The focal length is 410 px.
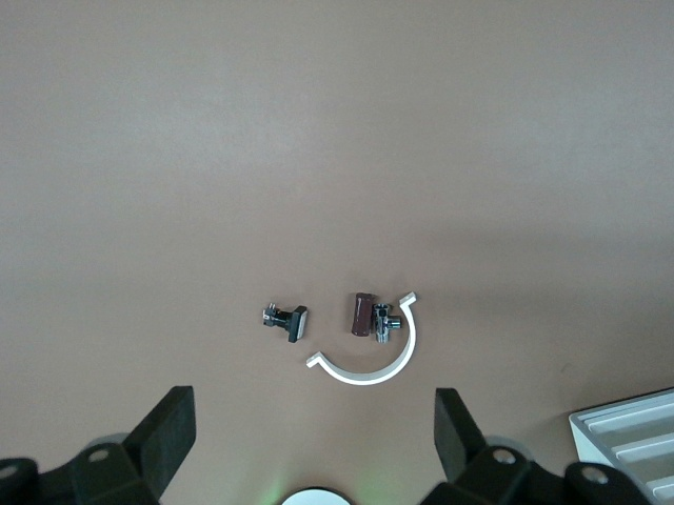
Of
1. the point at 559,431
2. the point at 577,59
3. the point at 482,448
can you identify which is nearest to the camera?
the point at 482,448

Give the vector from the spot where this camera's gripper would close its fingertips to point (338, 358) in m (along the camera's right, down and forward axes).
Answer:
(0.007, 0.099, 0.485)

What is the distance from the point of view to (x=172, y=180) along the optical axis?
1.982 ft

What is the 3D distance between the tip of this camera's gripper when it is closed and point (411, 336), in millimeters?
466

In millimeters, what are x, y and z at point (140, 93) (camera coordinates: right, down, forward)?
(-286, -235, 581)

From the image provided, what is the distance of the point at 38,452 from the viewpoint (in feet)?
2.32

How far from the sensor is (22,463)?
100 millimetres

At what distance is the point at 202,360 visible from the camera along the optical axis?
2.165ft

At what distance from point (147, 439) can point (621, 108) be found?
67.7cm

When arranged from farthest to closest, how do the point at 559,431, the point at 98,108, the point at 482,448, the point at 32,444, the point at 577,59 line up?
the point at 32,444 > the point at 559,431 > the point at 98,108 > the point at 577,59 > the point at 482,448

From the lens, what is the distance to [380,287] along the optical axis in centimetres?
62.3

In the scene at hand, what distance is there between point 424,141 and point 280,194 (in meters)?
0.22

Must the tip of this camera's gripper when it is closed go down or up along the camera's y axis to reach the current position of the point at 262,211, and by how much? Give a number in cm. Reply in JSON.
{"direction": "up", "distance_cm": 12.9}

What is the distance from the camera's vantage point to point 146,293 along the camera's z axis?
25.25 inches

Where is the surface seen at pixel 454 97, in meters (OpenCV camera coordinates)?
(0.158, -0.222, 0.564)

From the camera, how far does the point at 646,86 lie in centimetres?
55.1

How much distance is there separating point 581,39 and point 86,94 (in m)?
0.69

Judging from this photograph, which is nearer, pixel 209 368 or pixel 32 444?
pixel 209 368

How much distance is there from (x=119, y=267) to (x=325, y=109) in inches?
15.73

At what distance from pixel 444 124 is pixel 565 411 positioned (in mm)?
492

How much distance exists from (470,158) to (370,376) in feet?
1.19

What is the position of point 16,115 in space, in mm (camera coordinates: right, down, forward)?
(-476, -209, 595)

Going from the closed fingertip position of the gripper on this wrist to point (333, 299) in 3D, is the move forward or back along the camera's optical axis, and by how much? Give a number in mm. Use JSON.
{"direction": "forward", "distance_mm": 466}

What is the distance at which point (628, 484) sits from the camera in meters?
0.09

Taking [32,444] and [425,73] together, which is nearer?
[425,73]

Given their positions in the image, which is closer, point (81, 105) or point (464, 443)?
point (464, 443)

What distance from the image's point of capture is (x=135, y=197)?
611mm
